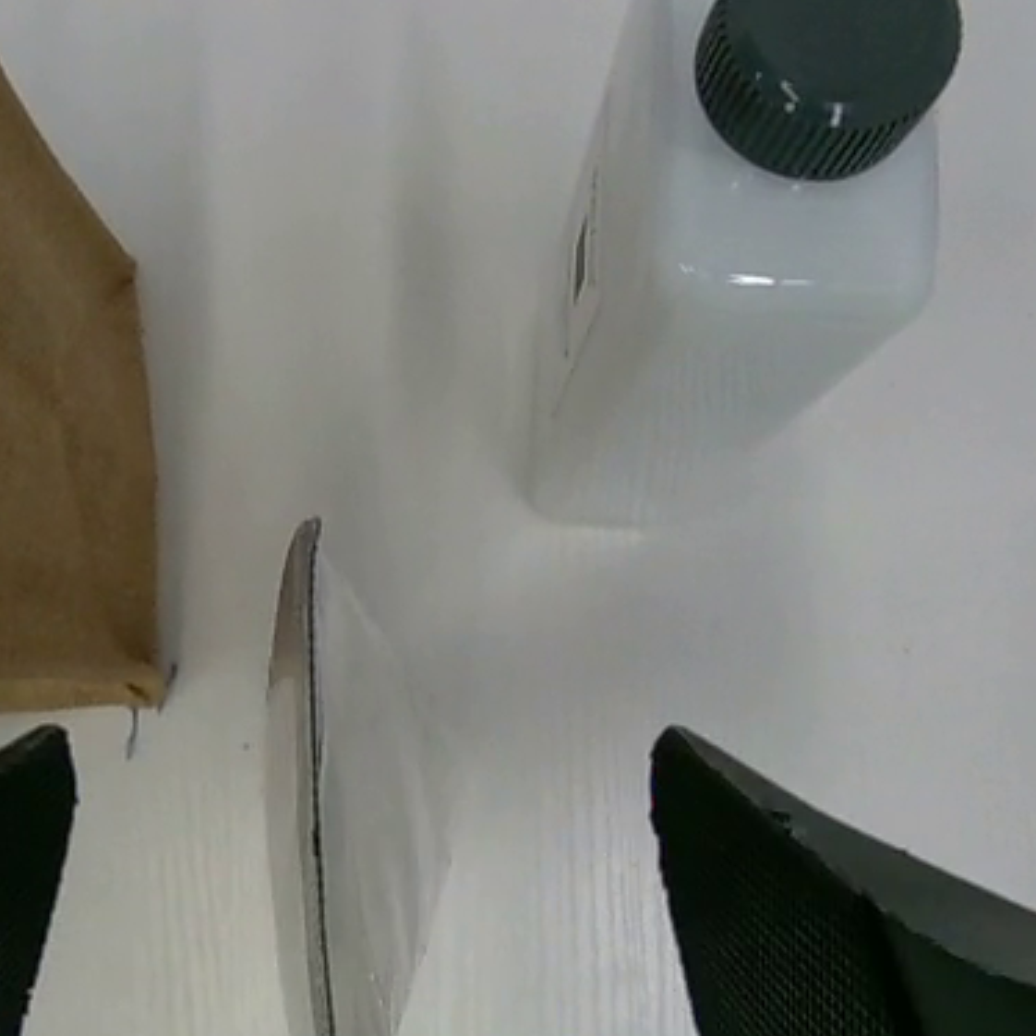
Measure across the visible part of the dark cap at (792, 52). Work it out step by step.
Physical size ≈ 3.6 cm
Endpoints: (696, 52), (957, 52)
Apparent size = 957 - 696 = 261 px
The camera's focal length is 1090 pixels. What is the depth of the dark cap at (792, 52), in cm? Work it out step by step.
Depth = focal length * physical size / apparent size = 1090 * 3.6 / 261 = 15.0 cm
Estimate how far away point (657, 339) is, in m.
0.181
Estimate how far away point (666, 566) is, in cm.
32.0
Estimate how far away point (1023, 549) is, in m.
0.319
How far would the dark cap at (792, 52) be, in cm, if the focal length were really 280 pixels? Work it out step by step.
Depth = focal length * physical size / apparent size = 280 * 3.6 / 261 = 3.9 cm
